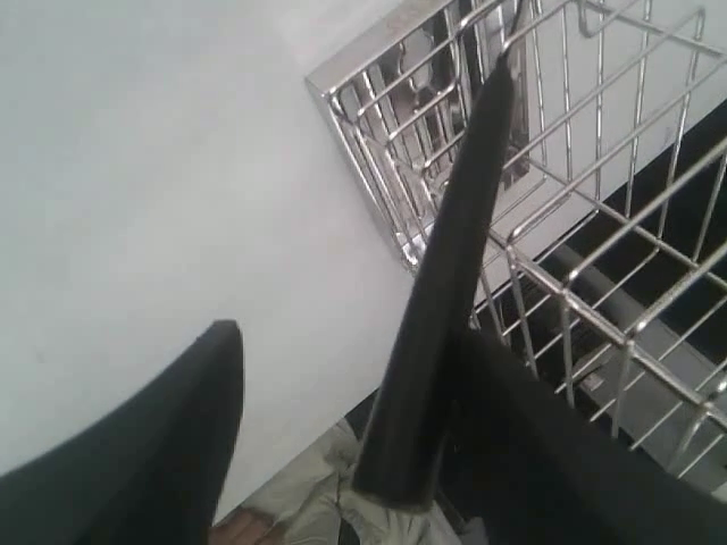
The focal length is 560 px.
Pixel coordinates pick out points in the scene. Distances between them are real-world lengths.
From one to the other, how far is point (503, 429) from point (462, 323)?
0.035 metres

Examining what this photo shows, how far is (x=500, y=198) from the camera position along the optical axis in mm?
365

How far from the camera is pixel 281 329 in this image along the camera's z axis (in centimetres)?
30.2

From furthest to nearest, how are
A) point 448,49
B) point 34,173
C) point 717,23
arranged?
1. point 717,23
2. point 448,49
3. point 34,173

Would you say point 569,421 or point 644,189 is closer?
point 569,421

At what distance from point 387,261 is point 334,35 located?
0.144 metres

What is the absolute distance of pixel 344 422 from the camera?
40.1 centimetres

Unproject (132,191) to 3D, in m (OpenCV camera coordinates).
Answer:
(-0.083, -0.020, 0.204)

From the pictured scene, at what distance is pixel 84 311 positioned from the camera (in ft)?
0.722

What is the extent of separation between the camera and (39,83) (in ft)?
0.548

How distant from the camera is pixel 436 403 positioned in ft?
0.349

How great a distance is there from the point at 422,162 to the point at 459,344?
0.619 ft

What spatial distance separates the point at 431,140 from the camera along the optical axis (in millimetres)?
282

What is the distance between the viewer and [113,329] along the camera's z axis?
0.766 feet

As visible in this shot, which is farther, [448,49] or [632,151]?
[632,151]

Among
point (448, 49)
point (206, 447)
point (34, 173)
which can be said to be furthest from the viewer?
point (448, 49)

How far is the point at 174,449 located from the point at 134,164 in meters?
0.145

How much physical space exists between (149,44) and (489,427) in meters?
0.156

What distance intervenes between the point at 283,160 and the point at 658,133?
0.365 meters

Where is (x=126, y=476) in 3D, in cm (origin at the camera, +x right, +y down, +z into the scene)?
(-2.8, 2.8, 6.8)

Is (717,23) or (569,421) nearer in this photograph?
(569,421)

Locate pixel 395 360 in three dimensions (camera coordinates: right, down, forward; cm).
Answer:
(0.7, 2.3, 11.2)

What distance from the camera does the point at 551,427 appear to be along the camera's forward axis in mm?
79
